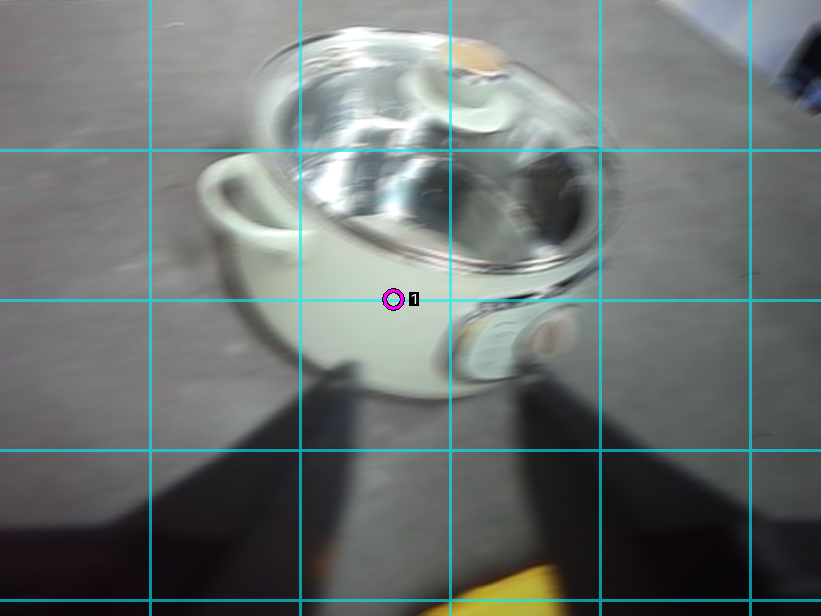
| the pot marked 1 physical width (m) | 0.210 |
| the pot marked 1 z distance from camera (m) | 0.396 |
